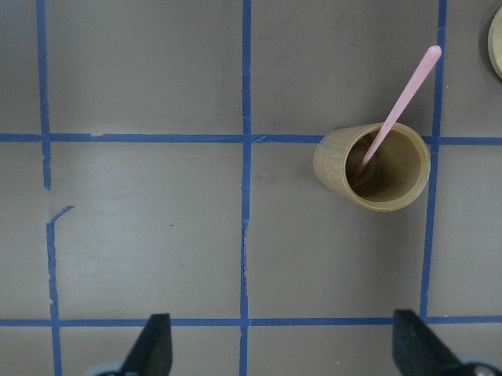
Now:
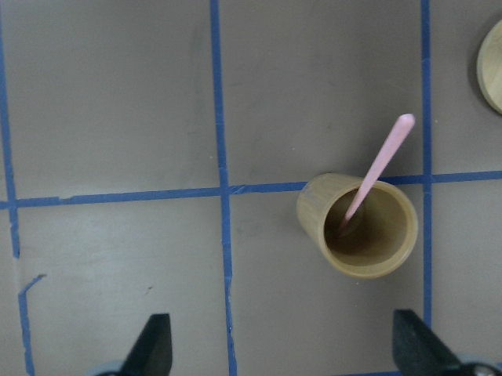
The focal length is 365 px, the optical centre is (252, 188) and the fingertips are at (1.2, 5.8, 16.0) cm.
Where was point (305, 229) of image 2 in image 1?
[320, 179]
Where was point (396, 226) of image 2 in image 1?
[409, 171]
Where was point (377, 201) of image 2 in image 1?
[391, 150]
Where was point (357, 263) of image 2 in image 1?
[373, 200]
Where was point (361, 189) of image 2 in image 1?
[383, 129]
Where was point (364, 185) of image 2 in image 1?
[386, 124]
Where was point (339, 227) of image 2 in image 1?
[355, 175]
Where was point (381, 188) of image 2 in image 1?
[399, 130]
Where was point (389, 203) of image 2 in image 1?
[404, 147]
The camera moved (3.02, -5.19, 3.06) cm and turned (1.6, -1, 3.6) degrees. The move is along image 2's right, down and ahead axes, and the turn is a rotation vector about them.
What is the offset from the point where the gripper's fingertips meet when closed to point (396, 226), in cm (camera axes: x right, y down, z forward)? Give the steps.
Match in image 1: (409, 171)
Lens distortion: small
Without the rotation = (409, 171) rotated by (-1.6, 1, -3.6) degrees = (415, 171)
Shift in y = 171 - 226 = -55 px
Pixels from centre = 171 - 188 = -17 px
Depth = (focal length · move down - pixels from centre · move ahead) / shift = (365 · (-5.19) - (-17) · 3.06) / (-55) = (-1894.35 - (-52.02)) / (-55) = -1842.33 / (-55) = 33.5 cm
Right of the camera = (x - centre x) · depth / focal length = (396 - 252) · 33.5 / 365 = 13.2 cm
Down from the camera = (y - centre y) · depth / focal length = (226 - 188) · 33.5 / 365 = 3.5 cm
From the fingertips = (right, down, depth) - fingertips = (13.2, 3.5, 33.5) - (1.2, 5.8, 16.0) = (12.0, -2.3, 17.5) cm
Between the fingers? no
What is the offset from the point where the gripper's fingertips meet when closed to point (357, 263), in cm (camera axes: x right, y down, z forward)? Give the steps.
Match in image 1: (373, 200)
Lens distortion: small
Without the rotation = (373, 200) rotated by (-1.6, 1, -3.6) degrees = (381, 202)
Shift in y = 202 - 263 = -61 px
Pixels from centre = 202 - 188 = 14 px
Depth = (focal length · move down - pixels from centre · move ahead) / shift = (365 · (-5.19) - 14 · 3.06) / (-61) = (-1894.35 - 42.84) / (-61) = -1937.19 / (-61) = 31.8 cm
Right of the camera = (x - centre x) · depth / focal length = (357 - 252) · 31.8 / 365 = 9.1 cm
Down from the camera = (y - centre y) · depth / focal length = (263 - 188) · 31.8 / 365 = 6.5 cm
From the fingertips = (right, down, depth) - fingertips = (9.1, 6.5, 31.8) - (1.2, 5.8, 16.0) = (7.9, 0.7, 15.8) cm
Between the fingers? no
